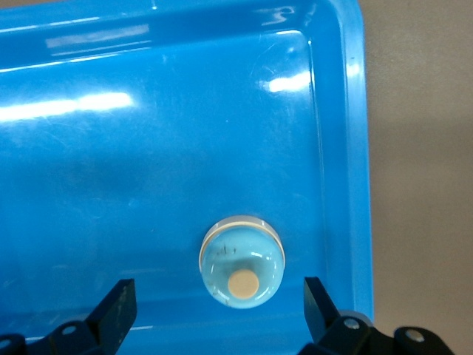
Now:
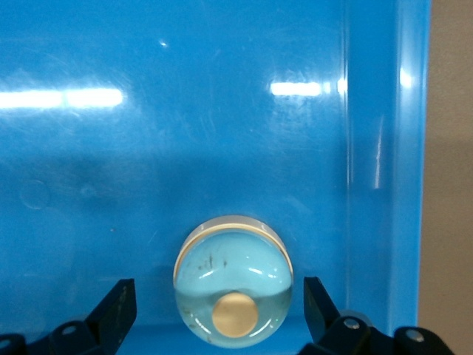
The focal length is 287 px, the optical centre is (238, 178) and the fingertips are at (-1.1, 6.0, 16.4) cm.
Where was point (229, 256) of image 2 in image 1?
[237, 245]
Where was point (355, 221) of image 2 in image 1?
[328, 207]
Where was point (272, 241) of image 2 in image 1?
[268, 233]
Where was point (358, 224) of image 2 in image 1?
[330, 210]
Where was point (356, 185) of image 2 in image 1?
[325, 174]
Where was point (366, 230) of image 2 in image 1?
[335, 214]
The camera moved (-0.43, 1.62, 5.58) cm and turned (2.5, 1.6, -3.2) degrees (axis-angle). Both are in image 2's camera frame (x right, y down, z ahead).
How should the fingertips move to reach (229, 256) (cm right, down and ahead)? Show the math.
In image 1: (237, 245)
Lens distortion: small
Without the rotation = (237, 245) rotated by (-2.5, -1.6, 3.2) degrees = (225, 258)
Disparity in x = 225 − 229 = -4 px, too small to triangulate
Depth ≈ 13.2 cm
Right of the camera = (x − centre x) × depth ÷ focal length = (229 − 238) × 13.2 ÷ 287 = -0.4 cm
Down from the camera = (y − centre y) × depth ÷ focal length = (256 − 178) × 13.2 ÷ 287 = 3.6 cm
Offset = (right, down, depth) − fingertips = (-0.4, 3.6, 13.2) − (-1.1, 6.0, 16.4) = (0.7, -2.4, -3.2) cm
Would the fingertips close on that exact spot? no
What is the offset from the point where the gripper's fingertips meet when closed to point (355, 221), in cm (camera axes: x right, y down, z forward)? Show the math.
In image 1: (328, 207)
Lens distortion: small
Without the rotation = (328, 207) rotated by (-2.5, -1.6, 3.2) degrees = (318, 224)
Disparity in x = 318 − 355 = -37 px
Pixels from centre = 318 − 238 = 80 px
Depth = (focal length × move right − pixels from centre × move ahead) ÷ disparity = (287 × (-0.43) − 80 × 5.58) ÷ (-37) = (-123.41 − 446.4) ÷ (-37) = -569.81 ÷ (-37) = 15.4 cm
Right of the camera = (x − centre x) × depth ÷ focal length = (355 − 238) × 15.4 ÷ 287 = 6.3 cm
Down from the camera = (y − centre y) × depth ÷ focal length = (221 − 178) × 15.4 ÷ 287 = 2.3 cm
Offset = (right, down, depth) − fingertips = (6.3, 2.3, 15.4) − (-1.1, 6.0, 16.4) = (7.4, -3.7, -1.0) cm
Would the fingertips close on that exact spot? no
